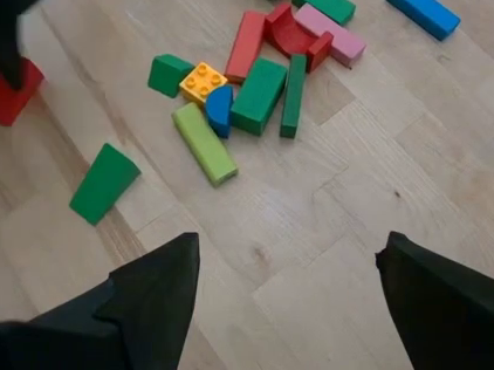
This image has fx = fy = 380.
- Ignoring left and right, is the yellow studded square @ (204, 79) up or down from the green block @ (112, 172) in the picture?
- up
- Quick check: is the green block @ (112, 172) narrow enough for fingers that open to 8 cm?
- yes
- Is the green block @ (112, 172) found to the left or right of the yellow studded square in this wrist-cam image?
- left
